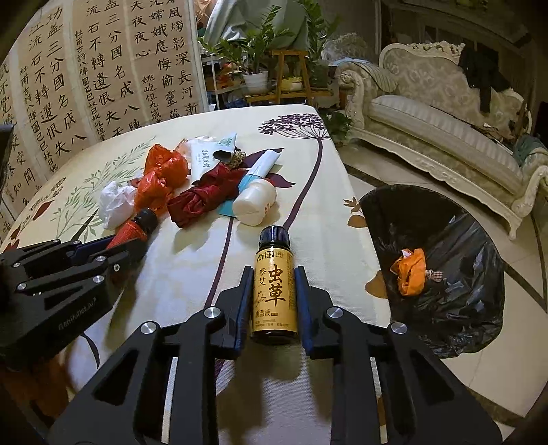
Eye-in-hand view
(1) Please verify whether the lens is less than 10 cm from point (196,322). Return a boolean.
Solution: true
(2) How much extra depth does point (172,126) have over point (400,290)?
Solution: 16.7 cm
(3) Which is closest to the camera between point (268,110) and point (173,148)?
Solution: point (173,148)
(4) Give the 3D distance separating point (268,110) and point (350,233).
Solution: 34.3 cm
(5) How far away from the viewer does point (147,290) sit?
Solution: 12.6 cm
